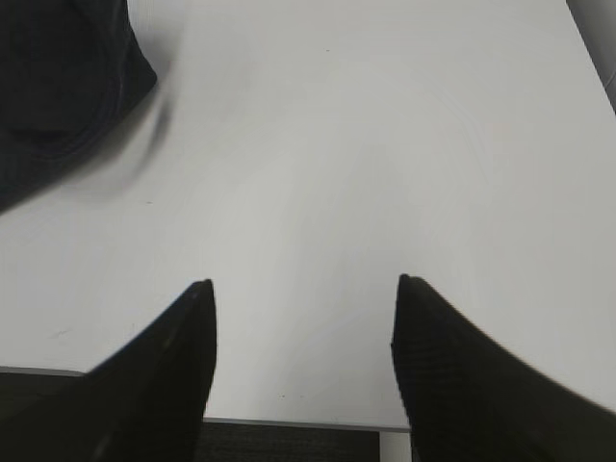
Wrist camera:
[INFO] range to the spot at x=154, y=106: 0.484 m
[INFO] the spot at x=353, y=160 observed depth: 0.444 m
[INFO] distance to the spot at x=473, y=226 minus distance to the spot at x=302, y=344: 0.057 m
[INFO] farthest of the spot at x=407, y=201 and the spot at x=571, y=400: the spot at x=407, y=201
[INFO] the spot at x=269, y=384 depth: 0.329 m
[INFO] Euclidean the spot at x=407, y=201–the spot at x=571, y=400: 0.351 m
